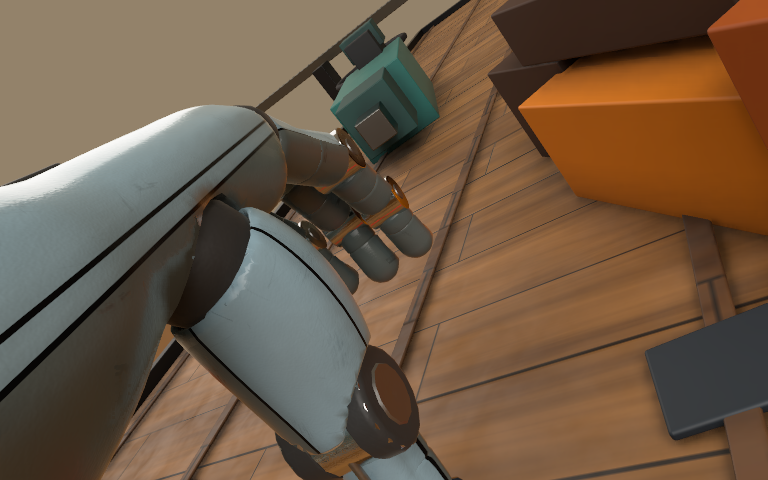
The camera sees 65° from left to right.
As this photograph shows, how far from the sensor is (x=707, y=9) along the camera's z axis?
0.967 feet

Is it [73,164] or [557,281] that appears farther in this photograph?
[557,281]

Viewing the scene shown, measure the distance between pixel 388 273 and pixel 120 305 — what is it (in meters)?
0.178

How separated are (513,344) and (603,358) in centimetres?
7.0

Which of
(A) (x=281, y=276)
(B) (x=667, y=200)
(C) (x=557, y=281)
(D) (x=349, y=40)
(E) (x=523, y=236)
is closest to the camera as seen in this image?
(A) (x=281, y=276)

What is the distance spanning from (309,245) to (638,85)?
0.287 m

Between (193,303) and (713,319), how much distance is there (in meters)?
0.268

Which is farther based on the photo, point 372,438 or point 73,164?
point 372,438

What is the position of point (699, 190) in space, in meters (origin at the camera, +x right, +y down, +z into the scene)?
(0.177, -0.028, 0.335)

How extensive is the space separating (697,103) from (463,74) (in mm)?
889

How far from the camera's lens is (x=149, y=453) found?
2.119 ft

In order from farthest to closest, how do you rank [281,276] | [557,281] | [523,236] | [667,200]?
[523,236]
[557,281]
[667,200]
[281,276]

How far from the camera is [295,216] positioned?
111.2 cm

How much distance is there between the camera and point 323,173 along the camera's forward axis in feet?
0.619

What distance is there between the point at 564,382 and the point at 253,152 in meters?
0.254

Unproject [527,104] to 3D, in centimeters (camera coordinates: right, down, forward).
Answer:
(10.6, -10.0, 44.2)

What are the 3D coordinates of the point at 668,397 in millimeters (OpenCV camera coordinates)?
(128, 71, 269)

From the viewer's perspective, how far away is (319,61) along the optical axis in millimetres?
2135

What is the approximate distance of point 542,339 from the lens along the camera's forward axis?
368mm

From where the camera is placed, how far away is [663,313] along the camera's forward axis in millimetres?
320

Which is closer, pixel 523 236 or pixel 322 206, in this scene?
pixel 322 206

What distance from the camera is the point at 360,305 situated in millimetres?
591

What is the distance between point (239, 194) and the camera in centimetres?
11.9
